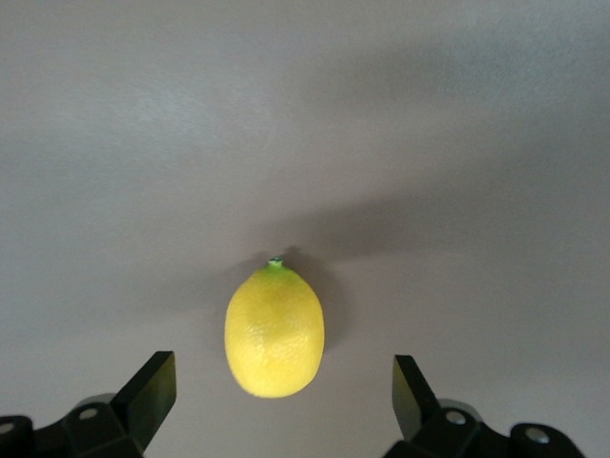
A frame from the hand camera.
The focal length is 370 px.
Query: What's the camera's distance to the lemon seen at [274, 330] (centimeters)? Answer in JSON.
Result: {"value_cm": 20}
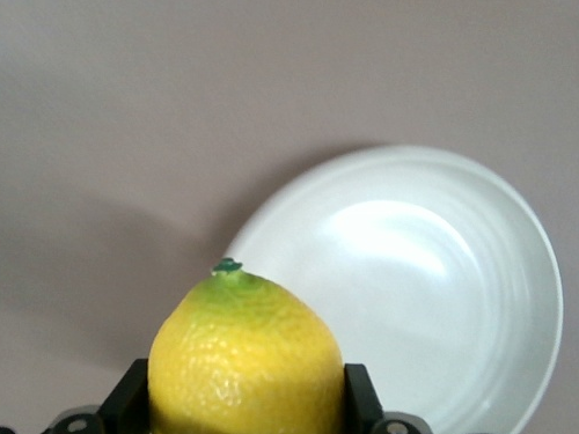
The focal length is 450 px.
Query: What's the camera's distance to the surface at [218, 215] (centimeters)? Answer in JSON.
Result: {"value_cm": 21}
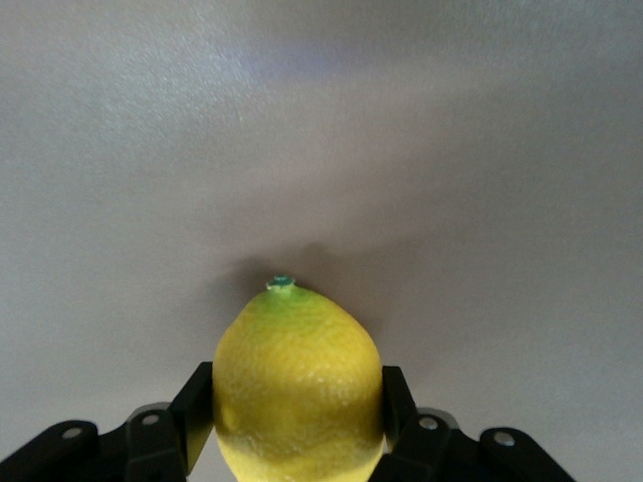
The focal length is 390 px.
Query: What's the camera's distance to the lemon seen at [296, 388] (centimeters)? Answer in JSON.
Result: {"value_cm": 12}
